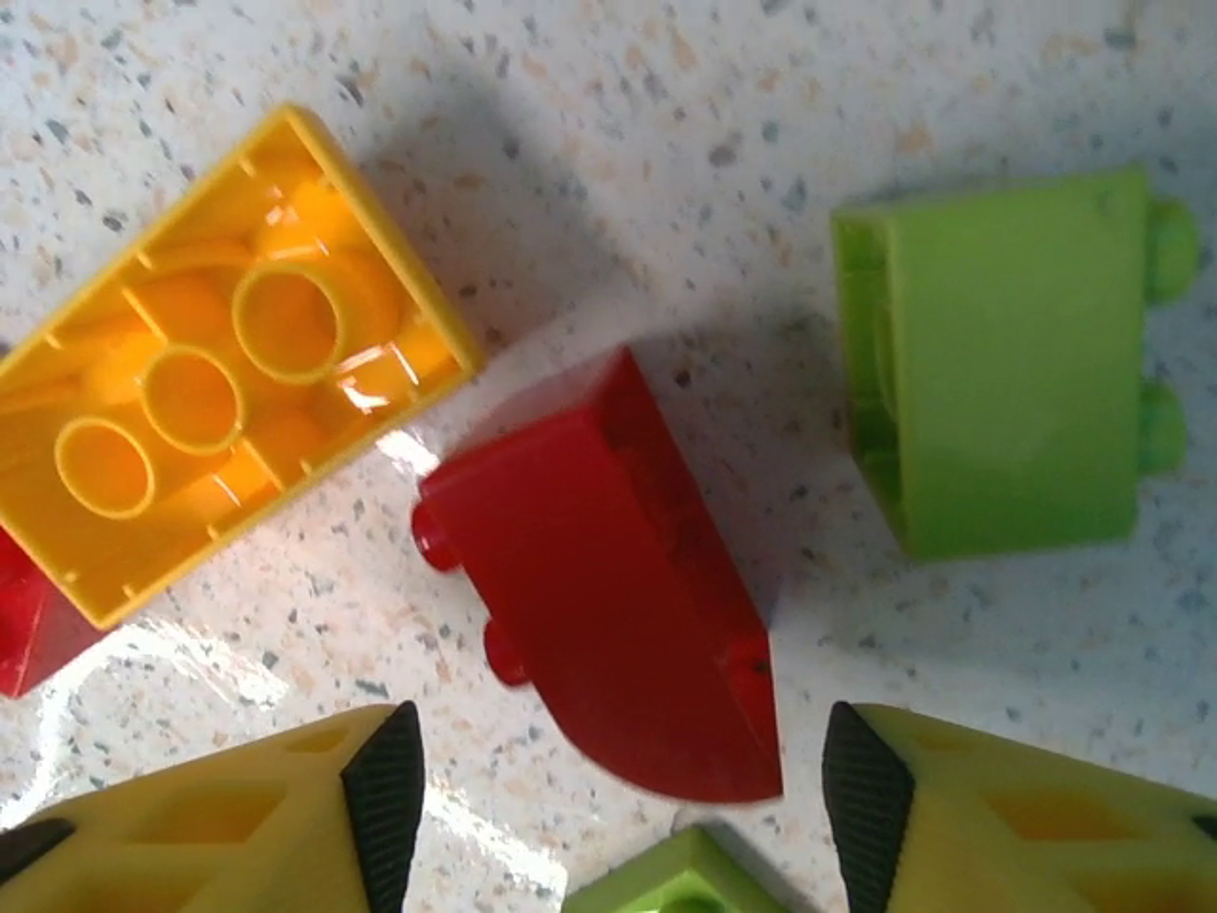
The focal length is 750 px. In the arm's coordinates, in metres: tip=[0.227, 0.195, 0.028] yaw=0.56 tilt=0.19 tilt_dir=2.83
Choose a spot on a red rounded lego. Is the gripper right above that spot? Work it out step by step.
Red rounded lego: at (609, 609)
Spot straight below the gripper: (622, 740)
Error right in the image ≈ 0.001 m
Error up in the image ≈ 0.026 m
Image right, in the arm's axes = (cos(yaw), sin(yaw)) = (cos(0.56), sin(0.56)) = (0.847, 0.531)
Image up, in the arm's axes = (-sin(yaw), cos(yaw)) = (-0.531, 0.847)
Move = error right × image right + error up × image up = 0.001 × (0.847, 0.531) + 0.026 × (-0.531, 0.847) = (-0.013, 0.023) m
New position = tip + move = (0.227, 0.195) + (-0.013, 0.023) = (0.214, 0.218) m
Length of the move = √((-0.013)² + 0.023²) = 0.026 m
Lined up (within 0.02 m)? 0.026 ≥ 0.02, so no
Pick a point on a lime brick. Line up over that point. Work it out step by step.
Lime brick: at (999, 373)
Spot straight below the gripper: (622, 740)
Error right in the image ≈ 0.034 m
Error up in the image ≈ 0.050 m
Image right, in the arm's axes = (cos(yaw), sin(yaw)) = (cos(0.56), sin(0.56)) = (0.847, 0.531)
Image up, in the arm's axes = (-sin(yaw), cos(yaw)) = (-0.531, 0.847)
Move = error right × image right + error up × image up = 0.034 × (0.847, 0.531) + 0.050 × (-0.531, 0.847) = (0.002, 0.060) m
New position = tip + move = (0.227, 0.195) + (0.002, 0.060) = (0.229, 0.255) m
Length of the move = √(0.002² + 0.060²) = 0.060 m
Lined up before the move (within 0.02 m)? 0.060 ≥ 0.02, so no
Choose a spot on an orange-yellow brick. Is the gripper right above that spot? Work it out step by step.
Orange-yellow brick: at (227, 438)
Spot straight below the gripper: (622, 740)
Error right in the image ≈ -0.044 m
Error up in the image ≈ 0.038 m
Image right, in the arm's axes = (cos(yaw), sin(yaw)) = (cos(0.56), sin(0.56)) = (0.847, 0.531)
Image up, in the arm's axes = (-sin(yaw), cos(yaw)) = (-0.531, 0.847)
Move = error right × image right + error up × image up = -0.044 × (0.847, 0.531) + 0.038 × (-0.531, 0.847) = (-0.057, 0.009) m
New position = tip + move = (0.227, 0.195) + (-0.057, 0.009) = (0.170, 0.204) m
Length of the move = √((-0.057)² + 0.009²) = 0.058 m
Lined up (within 0.02 m)? 0.058 ≥ 0.02, so no
